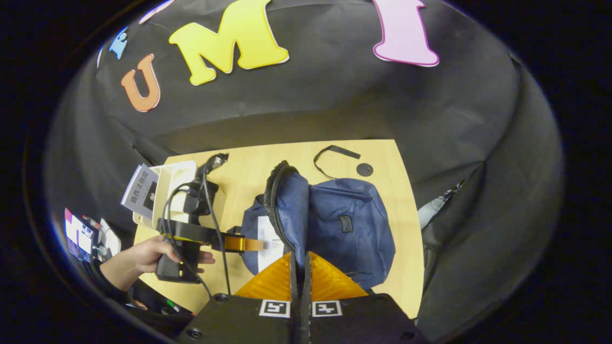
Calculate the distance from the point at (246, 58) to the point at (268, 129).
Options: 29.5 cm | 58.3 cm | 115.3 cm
29.5 cm
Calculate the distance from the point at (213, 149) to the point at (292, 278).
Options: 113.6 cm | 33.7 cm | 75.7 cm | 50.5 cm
75.7 cm
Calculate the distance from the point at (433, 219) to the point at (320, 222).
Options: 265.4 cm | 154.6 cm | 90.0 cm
90.0 cm
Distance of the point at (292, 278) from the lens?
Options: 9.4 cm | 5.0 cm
9.4 cm
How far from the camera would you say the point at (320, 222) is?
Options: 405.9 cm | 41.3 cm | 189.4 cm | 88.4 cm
41.3 cm
